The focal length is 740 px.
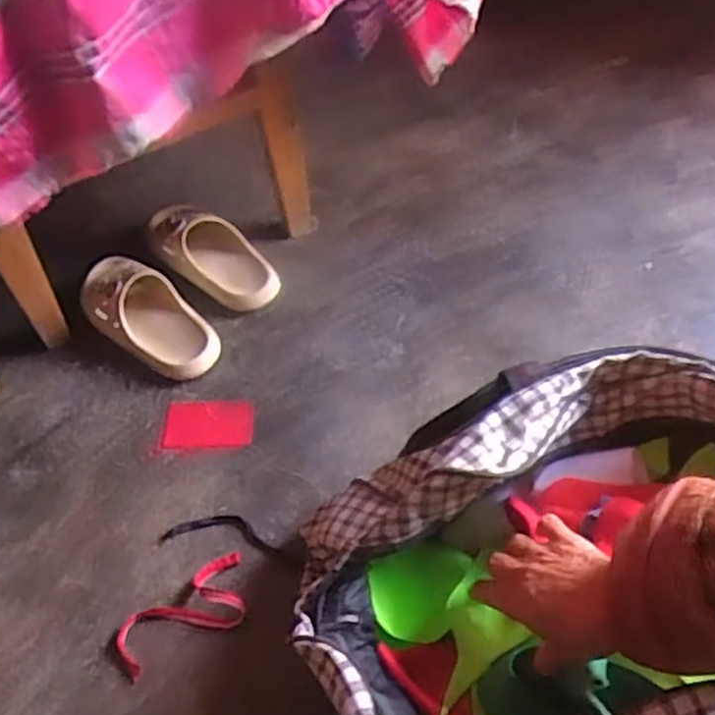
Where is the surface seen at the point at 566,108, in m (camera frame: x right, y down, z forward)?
(0.320, -0.382, 1.124)

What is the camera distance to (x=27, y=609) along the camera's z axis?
0.74 metres

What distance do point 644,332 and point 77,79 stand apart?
67.0 centimetres

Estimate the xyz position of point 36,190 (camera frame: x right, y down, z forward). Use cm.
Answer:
(-27.8, -14.5, 64.8)

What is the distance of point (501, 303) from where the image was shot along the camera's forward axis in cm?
92.2

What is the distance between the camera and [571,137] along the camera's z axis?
1.10 meters

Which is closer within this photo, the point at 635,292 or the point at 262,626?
the point at 262,626

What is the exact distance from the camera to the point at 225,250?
964mm

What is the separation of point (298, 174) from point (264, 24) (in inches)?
13.28

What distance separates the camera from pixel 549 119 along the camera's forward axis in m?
1.11

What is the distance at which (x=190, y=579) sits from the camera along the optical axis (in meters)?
0.73

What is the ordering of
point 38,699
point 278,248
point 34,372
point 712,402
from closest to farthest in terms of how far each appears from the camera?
point 712,402 < point 38,699 < point 34,372 < point 278,248

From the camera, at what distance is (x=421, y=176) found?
107.7 centimetres

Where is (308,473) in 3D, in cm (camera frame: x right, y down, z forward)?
(-5.3, 12.7, 80.6)

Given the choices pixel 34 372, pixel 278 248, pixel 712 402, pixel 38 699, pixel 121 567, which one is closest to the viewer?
pixel 712 402

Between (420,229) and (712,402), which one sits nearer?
(712,402)

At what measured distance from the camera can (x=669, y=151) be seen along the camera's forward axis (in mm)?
1088

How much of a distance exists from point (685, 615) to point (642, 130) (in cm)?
90.0

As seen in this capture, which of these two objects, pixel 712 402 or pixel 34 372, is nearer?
pixel 712 402

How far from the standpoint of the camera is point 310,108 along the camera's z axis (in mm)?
1089

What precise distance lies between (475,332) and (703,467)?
0.32 metres

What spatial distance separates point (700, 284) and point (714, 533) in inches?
24.34

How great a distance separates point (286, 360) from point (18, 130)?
0.40m
